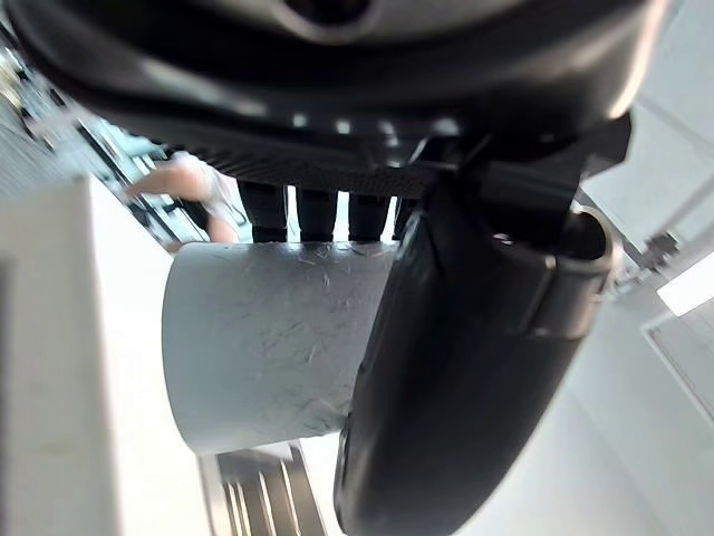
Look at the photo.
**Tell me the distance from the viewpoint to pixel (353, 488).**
The camera is 7.4 cm from pixel (353, 488).

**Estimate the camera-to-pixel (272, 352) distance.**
8.5 cm, roughly.

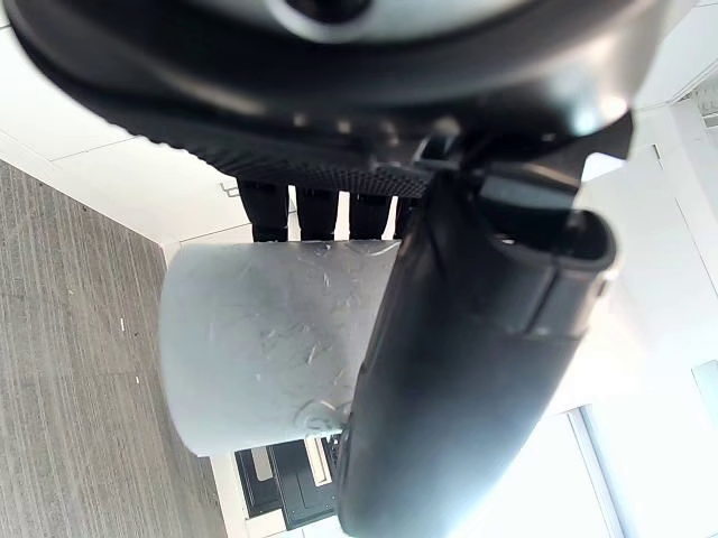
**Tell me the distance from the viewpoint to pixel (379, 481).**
The camera is 6.5 cm from pixel (379, 481).

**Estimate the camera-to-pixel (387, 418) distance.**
6.1 cm, roughly.

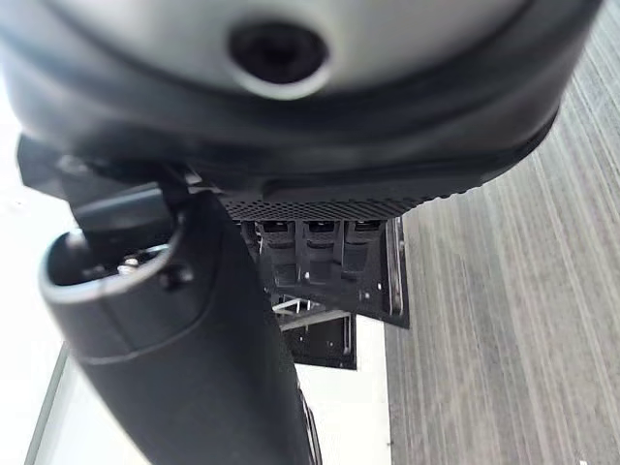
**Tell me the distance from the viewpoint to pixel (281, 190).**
The camera is 7.3 cm from pixel (281, 190).

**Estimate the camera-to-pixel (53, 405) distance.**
88.2 cm, roughly.

